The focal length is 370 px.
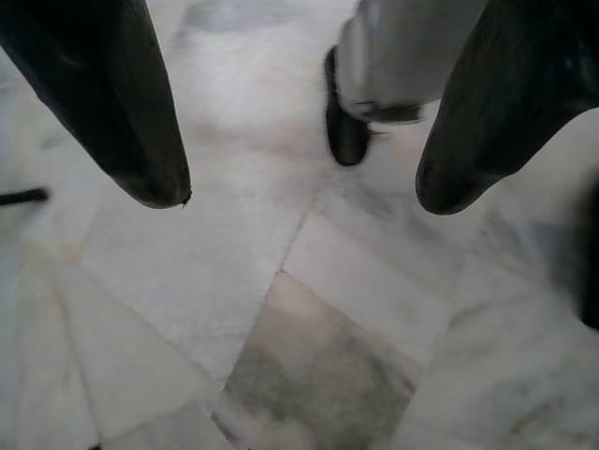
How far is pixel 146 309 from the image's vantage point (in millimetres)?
583

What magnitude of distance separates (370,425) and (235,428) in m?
0.213

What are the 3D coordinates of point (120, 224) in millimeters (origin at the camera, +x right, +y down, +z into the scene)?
(-279, -13, 583)

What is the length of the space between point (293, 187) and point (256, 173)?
0.198 ft

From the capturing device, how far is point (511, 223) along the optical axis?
0.597 metres

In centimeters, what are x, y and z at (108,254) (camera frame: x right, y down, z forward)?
(-29.8, 3.4, 58.3)

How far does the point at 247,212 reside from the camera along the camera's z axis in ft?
1.908

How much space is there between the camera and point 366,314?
58.7 cm

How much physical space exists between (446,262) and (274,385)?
0.334 metres

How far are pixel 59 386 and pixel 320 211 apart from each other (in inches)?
19.40

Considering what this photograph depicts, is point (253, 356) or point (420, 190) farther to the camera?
point (253, 356)

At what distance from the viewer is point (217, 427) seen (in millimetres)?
585

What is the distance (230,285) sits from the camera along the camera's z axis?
58.4cm

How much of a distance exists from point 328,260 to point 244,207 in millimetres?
154

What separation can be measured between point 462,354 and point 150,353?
19.45 inches

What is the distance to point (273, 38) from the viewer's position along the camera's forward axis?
57.7 cm

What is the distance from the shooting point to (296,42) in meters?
0.578

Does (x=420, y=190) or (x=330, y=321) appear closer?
(x=420, y=190)

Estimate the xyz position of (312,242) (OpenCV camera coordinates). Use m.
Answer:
(0.020, 0.015, 0.584)

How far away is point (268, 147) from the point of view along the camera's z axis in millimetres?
579
